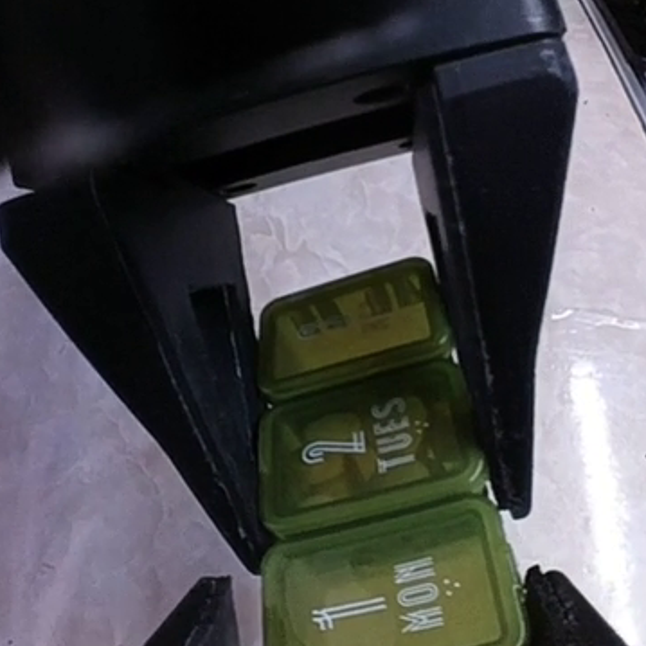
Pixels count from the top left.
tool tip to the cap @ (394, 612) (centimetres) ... 1.1
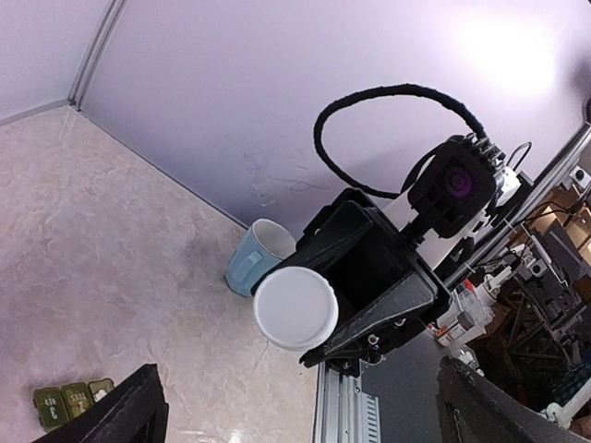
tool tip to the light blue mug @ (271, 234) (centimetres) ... 42.3
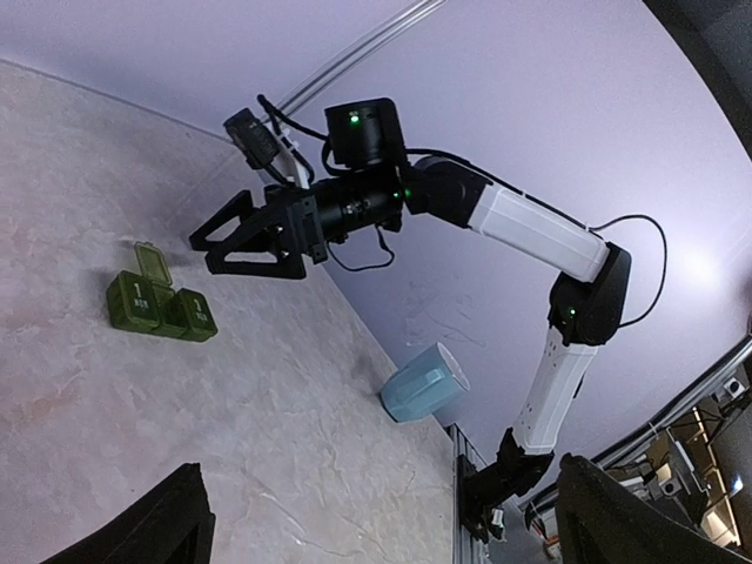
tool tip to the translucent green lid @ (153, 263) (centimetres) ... 27.7
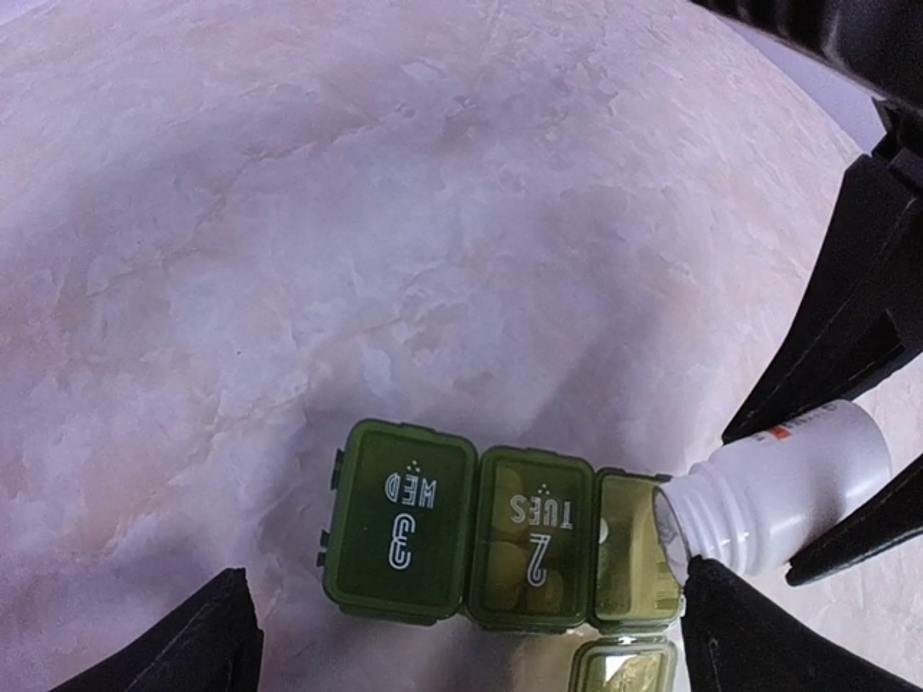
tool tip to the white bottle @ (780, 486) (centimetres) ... 6.9
